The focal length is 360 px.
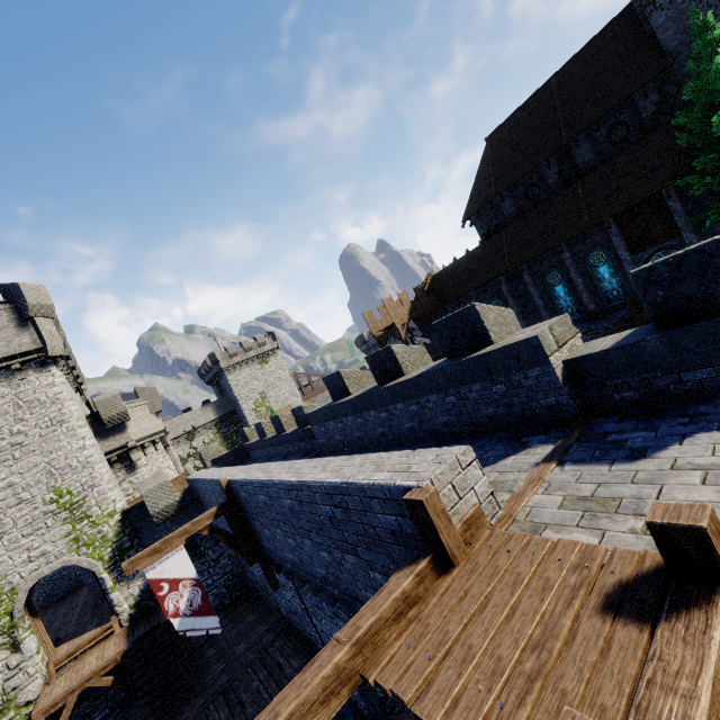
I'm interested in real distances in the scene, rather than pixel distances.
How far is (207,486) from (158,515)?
5042 millimetres

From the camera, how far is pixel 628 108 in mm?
22281

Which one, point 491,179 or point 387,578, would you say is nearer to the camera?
point 387,578

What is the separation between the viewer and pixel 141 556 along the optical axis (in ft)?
33.9

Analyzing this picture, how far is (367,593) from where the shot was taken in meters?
6.42

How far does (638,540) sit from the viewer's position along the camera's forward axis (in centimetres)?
330

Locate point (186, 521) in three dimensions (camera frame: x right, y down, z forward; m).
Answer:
(-9.13, 8.48, 18.91)

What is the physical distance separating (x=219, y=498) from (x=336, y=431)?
567 cm

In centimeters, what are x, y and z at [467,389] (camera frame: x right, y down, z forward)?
(232, 64, 778)

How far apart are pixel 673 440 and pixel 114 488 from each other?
75.2 feet

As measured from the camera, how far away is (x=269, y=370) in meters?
58.7

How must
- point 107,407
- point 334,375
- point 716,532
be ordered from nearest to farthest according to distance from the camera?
point 716,532, point 334,375, point 107,407

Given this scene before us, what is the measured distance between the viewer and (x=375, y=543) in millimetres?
5473

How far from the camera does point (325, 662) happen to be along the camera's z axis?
310 centimetres

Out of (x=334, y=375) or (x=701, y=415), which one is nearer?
(x=701, y=415)

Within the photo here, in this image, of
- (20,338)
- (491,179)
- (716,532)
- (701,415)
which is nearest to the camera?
(716,532)

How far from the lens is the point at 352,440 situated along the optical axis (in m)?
12.2

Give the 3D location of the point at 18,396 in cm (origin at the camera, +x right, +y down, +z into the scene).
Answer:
(-1678, 180, 1769)

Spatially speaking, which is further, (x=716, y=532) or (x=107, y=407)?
(x=107, y=407)

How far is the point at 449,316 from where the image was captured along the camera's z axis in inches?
323

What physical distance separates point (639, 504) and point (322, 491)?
4437 millimetres

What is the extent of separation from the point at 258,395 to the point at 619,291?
4783 centimetres

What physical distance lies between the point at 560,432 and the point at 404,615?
421cm
